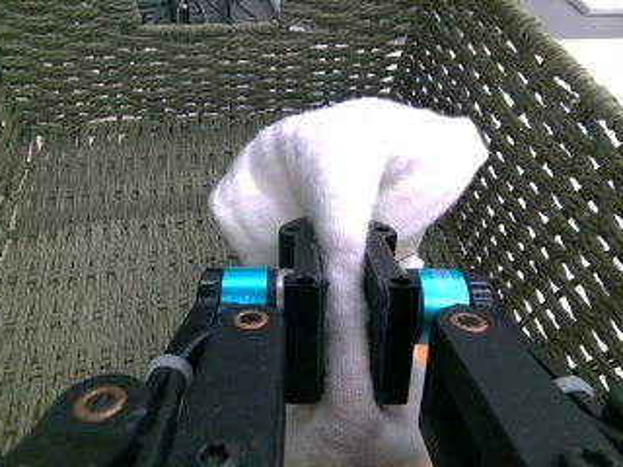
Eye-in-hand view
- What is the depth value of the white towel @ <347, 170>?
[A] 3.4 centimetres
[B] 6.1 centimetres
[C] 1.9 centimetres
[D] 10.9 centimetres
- D
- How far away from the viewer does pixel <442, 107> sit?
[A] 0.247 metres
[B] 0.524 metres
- A
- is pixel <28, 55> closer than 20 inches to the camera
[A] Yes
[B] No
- A
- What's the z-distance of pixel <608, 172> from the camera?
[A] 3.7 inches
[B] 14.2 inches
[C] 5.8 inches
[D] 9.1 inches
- C
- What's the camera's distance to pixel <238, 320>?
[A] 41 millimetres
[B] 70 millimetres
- B
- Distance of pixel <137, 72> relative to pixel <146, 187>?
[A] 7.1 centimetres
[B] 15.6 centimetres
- A
